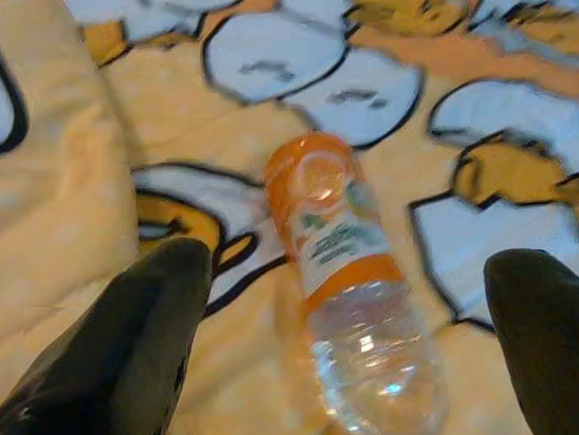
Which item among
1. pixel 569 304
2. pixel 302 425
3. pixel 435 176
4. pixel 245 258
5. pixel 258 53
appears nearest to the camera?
pixel 569 304

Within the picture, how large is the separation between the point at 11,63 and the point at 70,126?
0.163 ft

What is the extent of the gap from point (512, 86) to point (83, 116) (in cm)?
33.0

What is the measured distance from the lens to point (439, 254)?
0.830ft

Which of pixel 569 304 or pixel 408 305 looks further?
pixel 408 305

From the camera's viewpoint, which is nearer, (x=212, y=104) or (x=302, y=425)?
(x=302, y=425)

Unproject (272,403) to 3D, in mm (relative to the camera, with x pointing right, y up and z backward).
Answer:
(-7, -80, -195)

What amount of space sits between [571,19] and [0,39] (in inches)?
21.15

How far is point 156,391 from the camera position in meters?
0.073

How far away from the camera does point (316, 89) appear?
341 mm

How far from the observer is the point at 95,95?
257mm

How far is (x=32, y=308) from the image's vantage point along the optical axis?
16.9 cm

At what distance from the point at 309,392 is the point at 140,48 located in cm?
29.3

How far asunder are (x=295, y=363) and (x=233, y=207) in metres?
0.093

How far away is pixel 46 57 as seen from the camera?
0.257m

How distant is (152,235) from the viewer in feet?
0.776

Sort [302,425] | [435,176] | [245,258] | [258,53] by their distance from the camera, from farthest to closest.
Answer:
[258,53] > [435,176] > [245,258] > [302,425]

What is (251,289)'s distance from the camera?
228mm

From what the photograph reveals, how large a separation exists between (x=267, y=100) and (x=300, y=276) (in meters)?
0.161

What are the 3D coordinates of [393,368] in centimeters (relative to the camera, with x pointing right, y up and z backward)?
(4.6, -6.7, -19.8)

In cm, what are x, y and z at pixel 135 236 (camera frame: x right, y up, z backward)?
(-6.7, -0.8, -20.2)

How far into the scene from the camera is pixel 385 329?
0.658 ft

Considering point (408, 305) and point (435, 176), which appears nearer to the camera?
point (408, 305)
